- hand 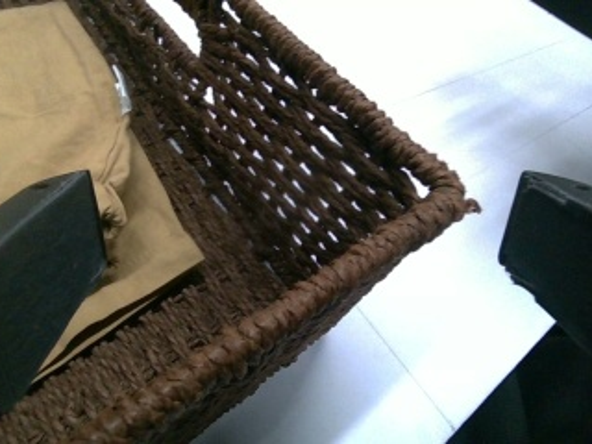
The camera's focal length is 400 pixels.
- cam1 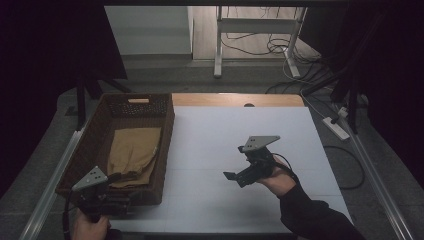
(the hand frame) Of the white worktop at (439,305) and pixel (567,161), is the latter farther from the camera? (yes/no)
Yes
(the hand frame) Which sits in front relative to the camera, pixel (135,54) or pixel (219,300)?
Pixel (219,300)
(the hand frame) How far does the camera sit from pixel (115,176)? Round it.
About 8 inches
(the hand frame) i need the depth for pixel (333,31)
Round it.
About 16 inches
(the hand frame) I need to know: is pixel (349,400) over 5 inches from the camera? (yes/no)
Yes
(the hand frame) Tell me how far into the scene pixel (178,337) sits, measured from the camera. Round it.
About 7 inches
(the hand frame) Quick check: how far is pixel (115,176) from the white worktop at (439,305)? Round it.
About 8 inches
